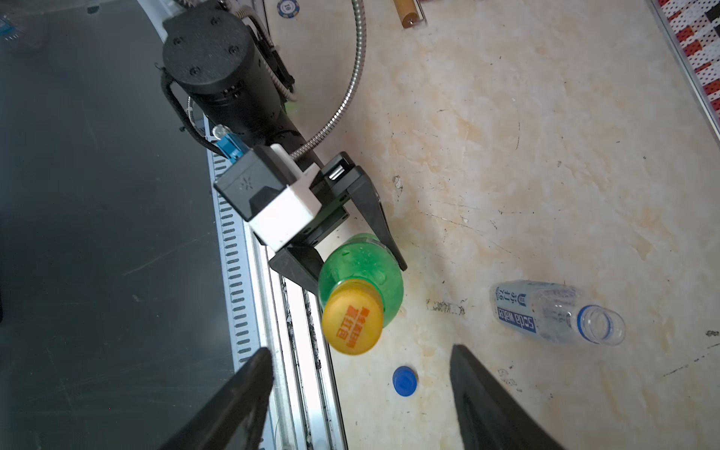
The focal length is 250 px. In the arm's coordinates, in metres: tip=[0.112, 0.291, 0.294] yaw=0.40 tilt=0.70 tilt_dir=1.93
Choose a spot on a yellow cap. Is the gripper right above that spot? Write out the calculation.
Yellow cap: at (353, 321)
Where the gripper would land: (360, 340)
Error right in the picture ≈ -0.004 m
Error up in the picture ≈ 0.009 m
Picture right, in the arm's axes = (cos(yaw), sin(yaw)) = (cos(0.40), sin(0.40)) = (0.921, 0.389)
Picture up, in the arm's axes = (-sin(yaw), cos(yaw)) = (-0.389, 0.921)
Move = error right * picture right + error up * picture up = -0.004 * (0.921, 0.389) + 0.009 * (-0.389, 0.921) = (-0.007, 0.007) m
Target = tip + move = (0.112, 0.291) + (-0.007, 0.007) = (0.105, 0.298) m
Distance to move = sqrt((-0.007)^2 + 0.007^2) = 0.010 m
Lined up (within 0.02 m)? 0.010 < 0.02, so yes
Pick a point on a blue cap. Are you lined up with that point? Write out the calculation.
Blue cap: at (404, 381)
Where the gripper would land: (360, 340)
Error right in the picture ≈ 0.067 m
Error up in the picture ≈ -0.090 m
Picture right, in the arm's axes = (cos(yaw), sin(yaw)) = (cos(0.40), sin(0.40)) = (0.921, 0.389)
Picture up, in the arm's axes = (-sin(yaw), cos(yaw)) = (-0.389, 0.921)
Move = error right * picture right + error up * picture up = 0.067 * (0.921, 0.389) + (-0.090) * (-0.389, 0.921) = (0.097, -0.057) m
Target = tip + move = (0.112, 0.291) + (0.097, -0.057) = (0.209, 0.234) m
Distance to move = sqrt(0.097^2 + (-0.057)^2) = 0.113 m
Lined up (within 0.02 m)? 0.113 >= 0.02, so no
